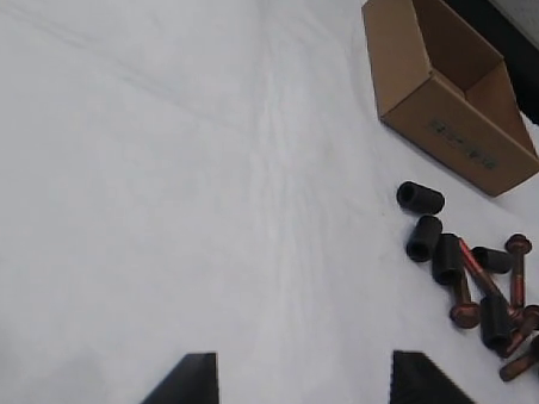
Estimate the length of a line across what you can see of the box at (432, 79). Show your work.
Actual span ≈ 20.2 cm
Edge pixels: (364, 17), (535, 173)
Span in the image = √((535 - 364)² + (173 - 17)²) = 231 px
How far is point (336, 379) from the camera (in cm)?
28.8
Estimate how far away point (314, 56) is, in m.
0.437
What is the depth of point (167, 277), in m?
0.250
